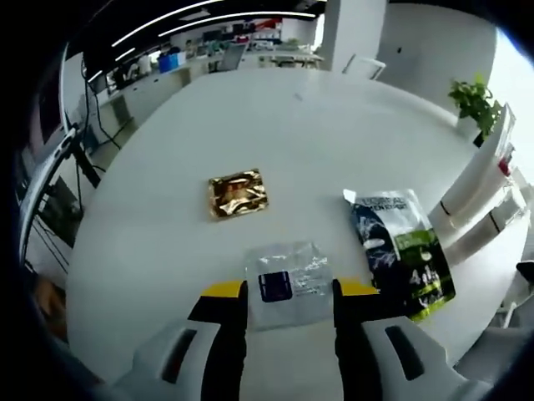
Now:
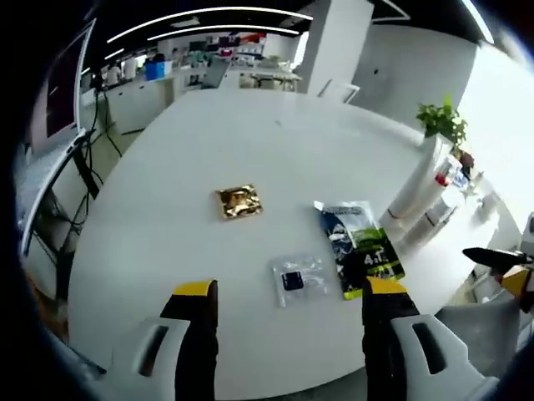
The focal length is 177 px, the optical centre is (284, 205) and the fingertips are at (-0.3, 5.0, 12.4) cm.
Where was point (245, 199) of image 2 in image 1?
[245, 190]
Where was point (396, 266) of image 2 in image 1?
[446, 282]
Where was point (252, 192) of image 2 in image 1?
[256, 179]
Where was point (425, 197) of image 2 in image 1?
[487, 189]
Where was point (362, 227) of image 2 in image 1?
[408, 228]
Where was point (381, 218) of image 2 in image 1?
[431, 214]
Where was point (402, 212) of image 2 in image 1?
[459, 207]
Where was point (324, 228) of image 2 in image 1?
[355, 228]
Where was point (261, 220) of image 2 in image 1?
[269, 217]
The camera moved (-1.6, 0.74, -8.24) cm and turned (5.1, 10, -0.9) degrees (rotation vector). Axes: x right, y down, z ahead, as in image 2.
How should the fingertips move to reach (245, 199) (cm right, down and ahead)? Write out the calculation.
In image 1: (245, 190)
Lens distortion: small
Without the rotation = (245, 190) rotated by (-5.1, -10, 0.9) degrees = (211, 205)
Parallax in x = 211 − 245 = -34 px
Pixels from centre = 211 − 284 = -73 px
Depth = (focal length × move right − pixels from centre × move ahead) ÷ parallax = (177 × (-1.6) − (-73) × (-8.24)) ÷ (-34) = (-283.2 − 601.52) ÷ (-34) = -884.72 ÷ (-34) = 26.0 cm
Right of the camera = (x − centre x) × depth ÷ focal length = (245 − 284) × 26.0 ÷ 177 = -5.7 cm
Down from the camera = (y − centre y) × depth ÷ focal length = (199 − 205) × 26.0 ÷ 177 = -0.9 cm
From the fingertips = (right, down, depth) − fingertips = (-5.7, -0.9, 26.0) − (-0.3, 5.0, 12.4) = (-5.4, -5.9, 13.6) cm
Between the fingers? no
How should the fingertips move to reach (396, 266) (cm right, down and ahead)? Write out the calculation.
In image 1: (446, 282)
Lens distortion: too large to triangulate
Estimated depth ≈ 22.4 cm
Right of the camera ≈ 17.6 cm
Down from the camera ≈ 9.5 cm
From the fingertips = (right, down, depth) − fingertips = (17.6, 9.5, 22.4) − (-0.3, 5.0, 12.4) = (17.9, 4.5, 10.0) cm
Between the fingers? no
